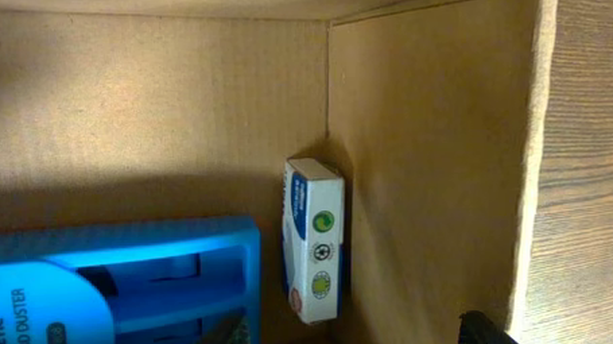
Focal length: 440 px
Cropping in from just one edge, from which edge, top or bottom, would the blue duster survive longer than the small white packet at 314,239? top
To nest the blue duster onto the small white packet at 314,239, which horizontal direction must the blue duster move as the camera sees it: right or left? right
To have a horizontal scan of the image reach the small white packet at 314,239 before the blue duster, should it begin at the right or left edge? right
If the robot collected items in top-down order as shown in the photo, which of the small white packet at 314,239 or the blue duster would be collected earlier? the small white packet
